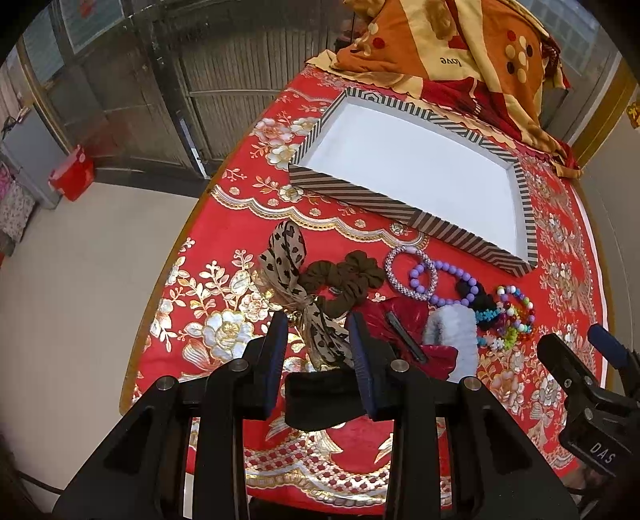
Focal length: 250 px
<question>How far away from the viewer does the brown scrunchie seen at (348, 278) sit?
[A] 8.8 inches
[B] 6.2 inches</question>
<answer>[A] 8.8 inches</answer>
<question>How far away from the viewer does the spot at (452, 123) sit?
[A] 5.9 inches
[B] 12.4 inches
[C] 2.8 inches
[D] 26.3 inches</question>
<answer>[B] 12.4 inches</answer>
<question>How far away from the viewer does the spot at (136, 183) sit?
[A] 152.4 inches
[B] 89.1 inches
[C] 52.1 inches
[D] 260.6 inches</question>
<answer>[C] 52.1 inches</answer>
<question>How far away from the viewer does the leopard-print bow seen at (294, 280) sit?
[A] 8.2 inches
[B] 15.8 inches</question>
<answer>[A] 8.2 inches</answer>
<question>How far away from the viewer does the spot at (449, 275) sit?
[A] 4.7 inches
[B] 19.8 inches
[C] 9.7 inches</question>
<answer>[C] 9.7 inches</answer>
